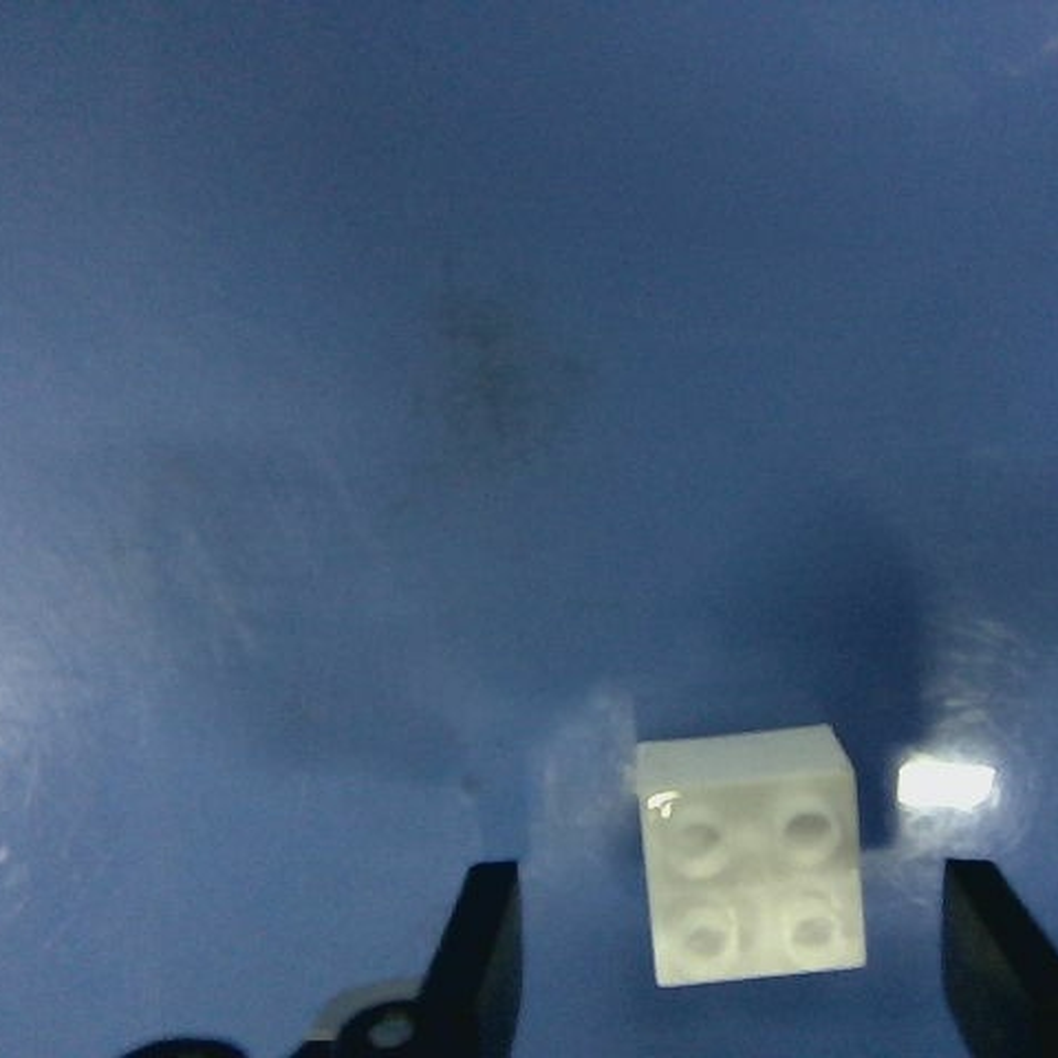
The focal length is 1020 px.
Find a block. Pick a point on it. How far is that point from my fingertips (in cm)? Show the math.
Where the fingertips would meet: pixel (739, 899), depth ≈ 16.0 cm
Block: pixel (750, 827), depth ≈ 15.4 cm
Ahead = object depth - fingertip depth = 15.4 - 16.0 = -0.6 cm
Right of the fingertips ≈ 0.1 cm
Down from the fingertips ≈ -1.3 cm
Distance = √(ahead² + right² + down²) = √((-0.6)² + 0.1² + (-1.3)²) = 1.4 cm
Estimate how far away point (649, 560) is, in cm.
16.6
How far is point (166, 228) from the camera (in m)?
0.155
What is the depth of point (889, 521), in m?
0.166
